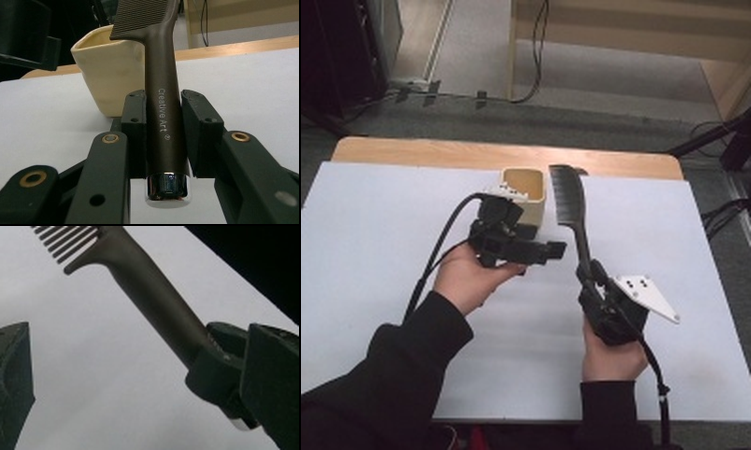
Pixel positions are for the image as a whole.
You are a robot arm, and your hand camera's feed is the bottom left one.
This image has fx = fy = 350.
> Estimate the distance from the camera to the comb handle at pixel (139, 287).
about 150 millimetres
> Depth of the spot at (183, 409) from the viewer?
about 292 millimetres
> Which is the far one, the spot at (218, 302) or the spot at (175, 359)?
the spot at (218, 302)
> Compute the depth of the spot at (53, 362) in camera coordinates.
about 256 millimetres
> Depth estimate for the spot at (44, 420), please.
about 229 millimetres
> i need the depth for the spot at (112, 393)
about 268 millimetres
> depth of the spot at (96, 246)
about 141 millimetres
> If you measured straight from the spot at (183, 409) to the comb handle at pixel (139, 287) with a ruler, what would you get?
about 166 millimetres
